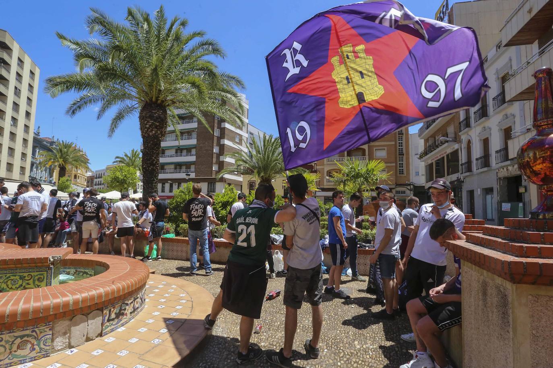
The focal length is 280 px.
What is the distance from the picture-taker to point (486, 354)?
1715 mm

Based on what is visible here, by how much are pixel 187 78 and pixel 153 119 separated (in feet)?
7.13

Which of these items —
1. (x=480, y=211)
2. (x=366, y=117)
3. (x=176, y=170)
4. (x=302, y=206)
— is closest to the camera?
(x=366, y=117)

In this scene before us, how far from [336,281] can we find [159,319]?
281 centimetres

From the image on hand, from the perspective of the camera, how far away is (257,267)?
113 inches

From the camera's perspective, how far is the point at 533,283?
1361 millimetres

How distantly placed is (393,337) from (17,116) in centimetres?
5371

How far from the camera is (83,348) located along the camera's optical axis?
105 inches

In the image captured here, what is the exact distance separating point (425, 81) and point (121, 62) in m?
11.6

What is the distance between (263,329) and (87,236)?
18.9 feet

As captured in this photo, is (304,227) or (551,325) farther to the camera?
(304,227)

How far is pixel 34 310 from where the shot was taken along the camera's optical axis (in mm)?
2377

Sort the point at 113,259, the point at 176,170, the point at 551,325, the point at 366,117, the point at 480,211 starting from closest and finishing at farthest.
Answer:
the point at 551,325, the point at 366,117, the point at 113,259, the point at 480,211, the point at 176,170

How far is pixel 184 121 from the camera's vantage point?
4266 centimetres

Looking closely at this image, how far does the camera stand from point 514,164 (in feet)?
52.0

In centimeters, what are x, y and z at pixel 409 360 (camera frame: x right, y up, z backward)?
(134, -179, -283)

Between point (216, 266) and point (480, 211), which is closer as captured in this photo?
point (216, 266)

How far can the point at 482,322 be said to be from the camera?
70.7 inches

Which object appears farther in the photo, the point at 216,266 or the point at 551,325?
the point at 216,266

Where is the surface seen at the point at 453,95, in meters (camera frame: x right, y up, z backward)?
(1.36, 0.68, -2.16)

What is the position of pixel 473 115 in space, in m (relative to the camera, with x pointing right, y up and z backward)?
(14.91, 5.18, -21.16)

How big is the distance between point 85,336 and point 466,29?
442 centimetres

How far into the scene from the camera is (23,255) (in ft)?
11.6
